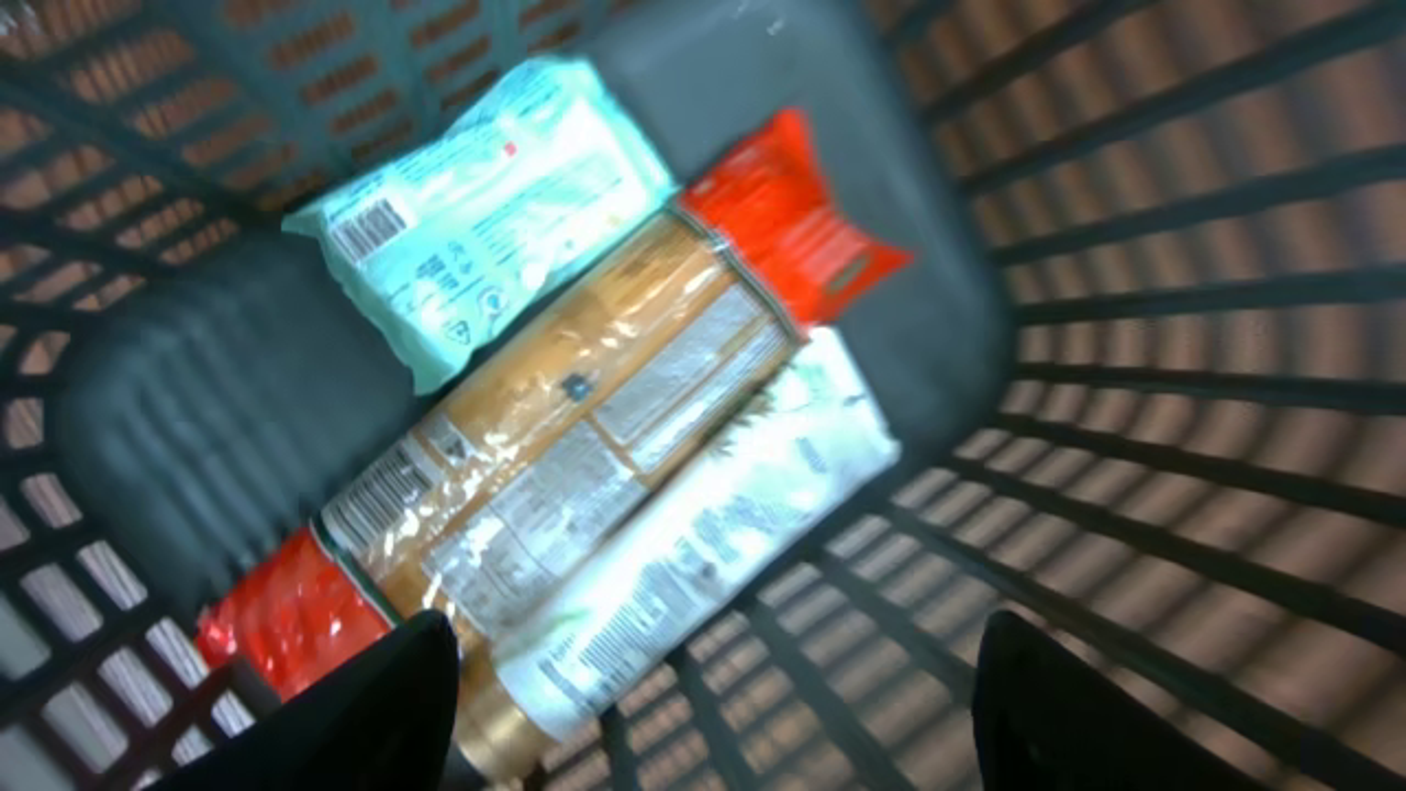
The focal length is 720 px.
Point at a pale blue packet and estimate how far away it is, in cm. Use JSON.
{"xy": [455, 231], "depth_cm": 26.5}
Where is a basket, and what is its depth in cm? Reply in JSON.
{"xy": [1125, 157], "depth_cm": 25.0}
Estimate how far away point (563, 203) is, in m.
0.27
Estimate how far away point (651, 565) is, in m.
0.27
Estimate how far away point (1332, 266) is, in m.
0.20
